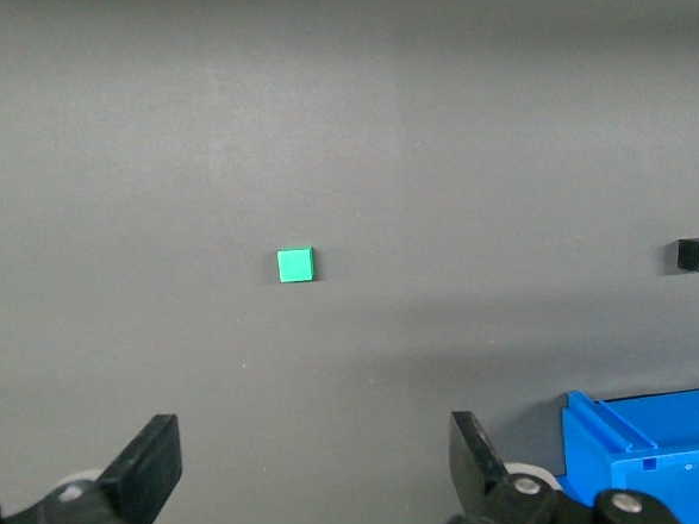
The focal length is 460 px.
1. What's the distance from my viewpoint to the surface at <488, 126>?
about 52.8 cm
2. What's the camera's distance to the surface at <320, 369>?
about 57.3 cm
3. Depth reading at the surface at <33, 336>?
about 56.5 cm
